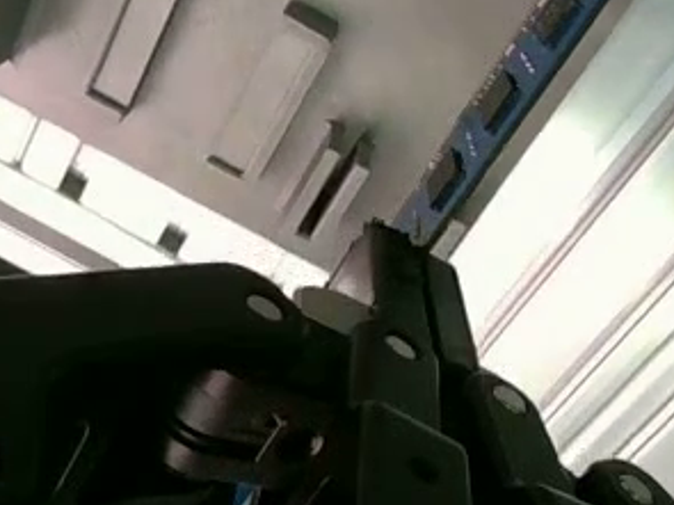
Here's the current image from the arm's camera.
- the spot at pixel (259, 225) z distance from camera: 0.323 meters
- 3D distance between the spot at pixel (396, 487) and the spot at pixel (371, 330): 0.037 meters
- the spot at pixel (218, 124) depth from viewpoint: 0.307 meters
